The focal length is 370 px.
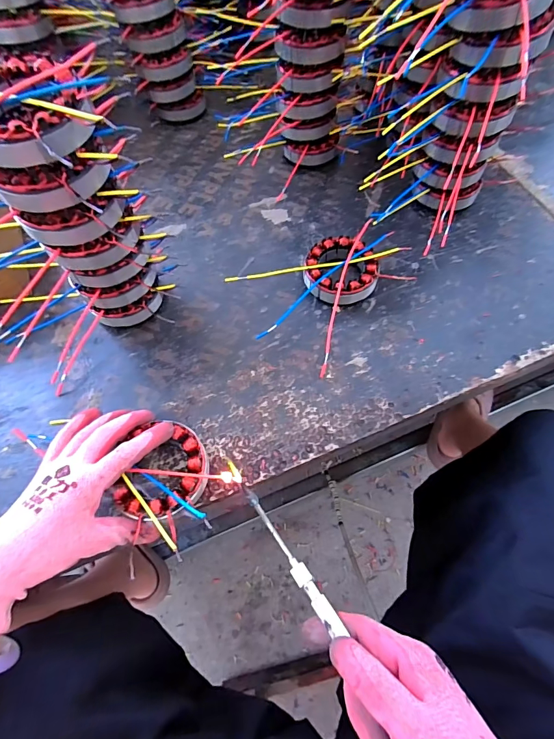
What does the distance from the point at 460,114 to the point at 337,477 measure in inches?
23.34

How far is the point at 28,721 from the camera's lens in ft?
0.824

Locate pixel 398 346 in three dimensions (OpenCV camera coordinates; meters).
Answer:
(0.136, -0.026, 0.414)

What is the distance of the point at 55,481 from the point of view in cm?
28.4

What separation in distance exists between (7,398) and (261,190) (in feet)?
1.379

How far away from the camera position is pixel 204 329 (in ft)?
1.419

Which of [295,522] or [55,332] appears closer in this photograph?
[55,332]

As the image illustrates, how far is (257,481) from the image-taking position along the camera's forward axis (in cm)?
35.1

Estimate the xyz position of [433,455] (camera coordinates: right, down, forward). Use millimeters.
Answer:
(307, 168, 727)

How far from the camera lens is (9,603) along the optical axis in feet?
0.806

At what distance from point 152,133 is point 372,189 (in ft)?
1.227

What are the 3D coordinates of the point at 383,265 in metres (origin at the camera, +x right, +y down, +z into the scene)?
(0.135, -0.131, 0.469)

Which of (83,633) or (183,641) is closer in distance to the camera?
(83,633)

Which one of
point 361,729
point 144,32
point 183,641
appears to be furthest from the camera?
point 183,641

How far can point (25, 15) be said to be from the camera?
0.458 meters

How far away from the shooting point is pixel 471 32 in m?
0.343

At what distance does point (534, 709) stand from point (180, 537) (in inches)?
21.71

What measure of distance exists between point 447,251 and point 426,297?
82 millimetres

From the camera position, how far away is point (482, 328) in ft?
1.381

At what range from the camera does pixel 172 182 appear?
1.821 feet

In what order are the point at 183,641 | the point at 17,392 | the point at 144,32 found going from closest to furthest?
1. the point at 17,392
2. the point at 144,32
3. the point at 183,641

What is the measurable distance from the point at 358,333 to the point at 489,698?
1.136 ft

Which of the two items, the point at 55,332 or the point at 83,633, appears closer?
the point at 83,633
